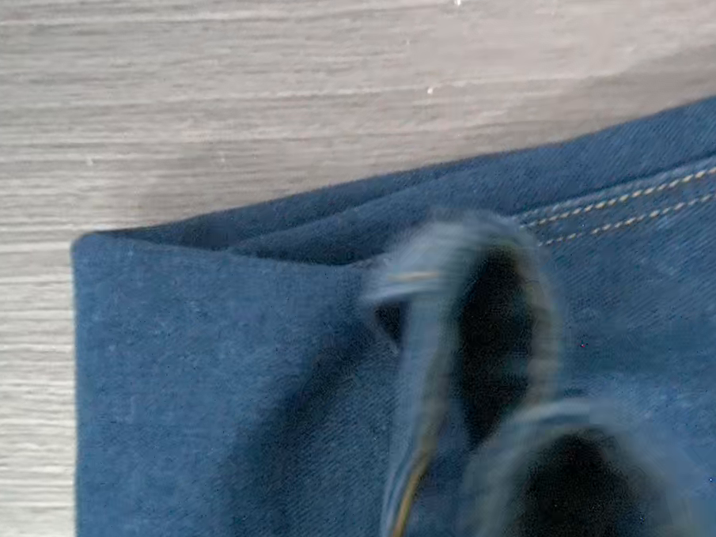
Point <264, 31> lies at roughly 185 mm from the camera.
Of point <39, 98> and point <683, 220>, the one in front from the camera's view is point <683, 220>.
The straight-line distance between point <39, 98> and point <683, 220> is 204 mm.
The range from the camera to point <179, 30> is 195 mm.
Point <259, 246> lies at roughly 177 mm from the camera.
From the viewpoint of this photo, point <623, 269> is 126 mm away.
